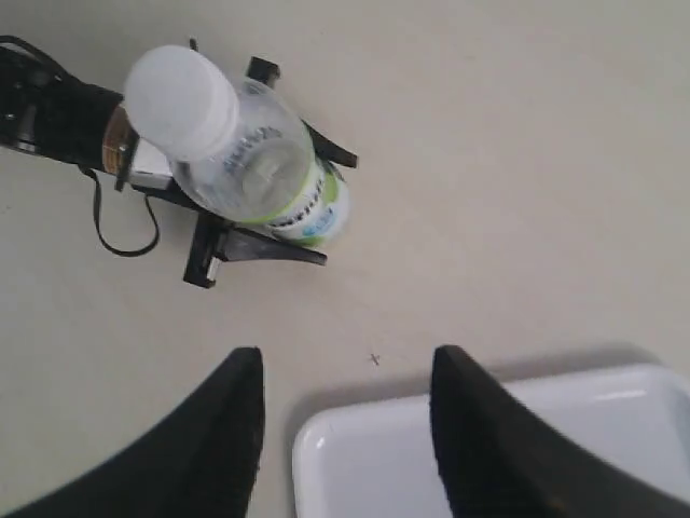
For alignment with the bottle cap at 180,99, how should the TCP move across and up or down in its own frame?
left: 6.2cm, up: 5.2cm
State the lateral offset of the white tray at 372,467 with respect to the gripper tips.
right: 2.0cm
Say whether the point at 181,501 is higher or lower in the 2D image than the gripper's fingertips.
lower
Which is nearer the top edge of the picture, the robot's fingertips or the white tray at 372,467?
the robot's fingertips
